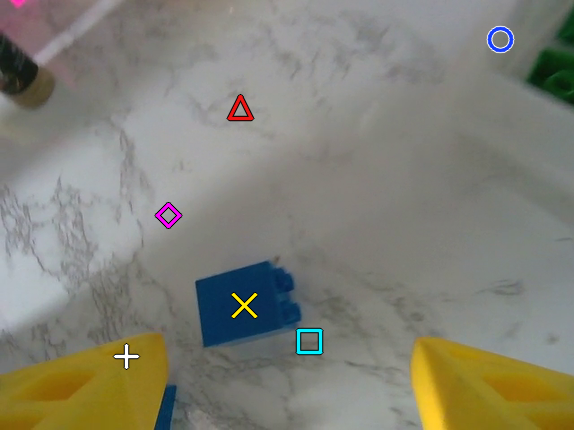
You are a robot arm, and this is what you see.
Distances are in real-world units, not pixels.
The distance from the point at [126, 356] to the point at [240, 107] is 7.6 in.
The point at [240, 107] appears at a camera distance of 9.3 in.
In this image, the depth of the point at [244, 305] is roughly 6.3 in.
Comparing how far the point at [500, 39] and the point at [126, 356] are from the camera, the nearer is the point at [126, 356].
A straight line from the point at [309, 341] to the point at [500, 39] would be 8.2 in long.
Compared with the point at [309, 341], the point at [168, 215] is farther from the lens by 1.7 in.
